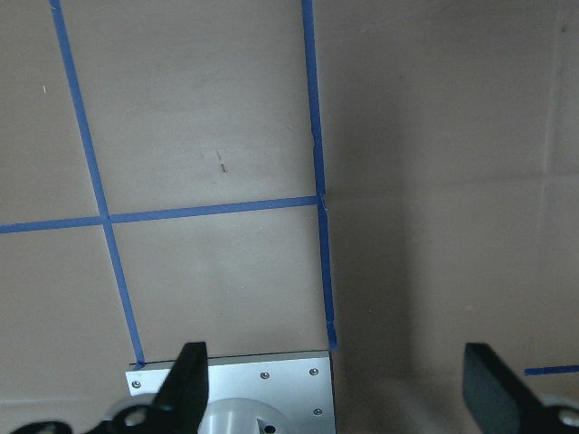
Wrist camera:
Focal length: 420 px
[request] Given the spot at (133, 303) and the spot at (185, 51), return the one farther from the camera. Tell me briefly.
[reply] The spot at (133, 303) is the more distant one.
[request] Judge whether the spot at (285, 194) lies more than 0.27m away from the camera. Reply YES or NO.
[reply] YES
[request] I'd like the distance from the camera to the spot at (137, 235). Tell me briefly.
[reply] About 0.474m.
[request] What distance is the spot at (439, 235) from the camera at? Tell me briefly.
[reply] Somewhere near 0.472m.
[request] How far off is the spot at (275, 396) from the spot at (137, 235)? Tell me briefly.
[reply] approx 0.255m
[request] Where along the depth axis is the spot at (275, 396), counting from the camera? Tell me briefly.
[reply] Estimated at 0.520m.
